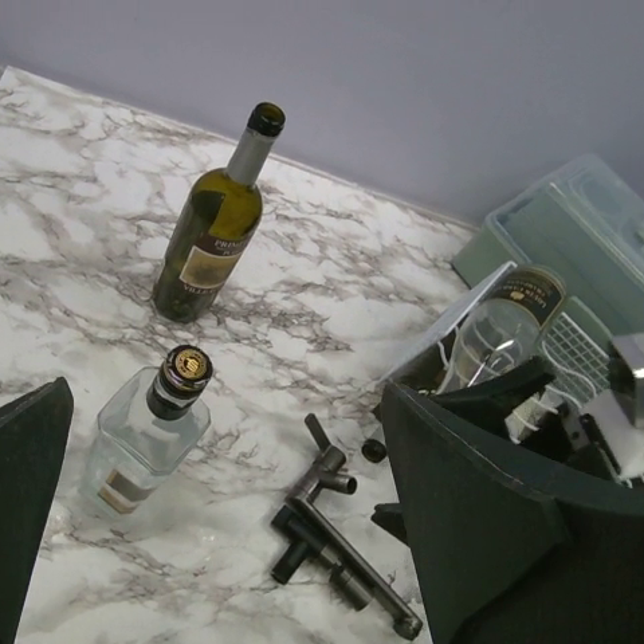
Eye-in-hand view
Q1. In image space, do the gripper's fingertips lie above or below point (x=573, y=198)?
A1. Below

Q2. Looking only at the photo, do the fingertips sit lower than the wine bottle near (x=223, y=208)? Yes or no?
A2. Yes

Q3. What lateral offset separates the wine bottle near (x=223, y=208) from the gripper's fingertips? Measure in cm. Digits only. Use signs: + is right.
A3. -1.8

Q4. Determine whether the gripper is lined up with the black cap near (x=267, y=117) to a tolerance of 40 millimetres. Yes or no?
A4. No

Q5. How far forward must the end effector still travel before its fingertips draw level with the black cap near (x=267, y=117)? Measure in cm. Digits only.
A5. 31.9

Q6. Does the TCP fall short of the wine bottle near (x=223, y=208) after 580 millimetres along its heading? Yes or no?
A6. No

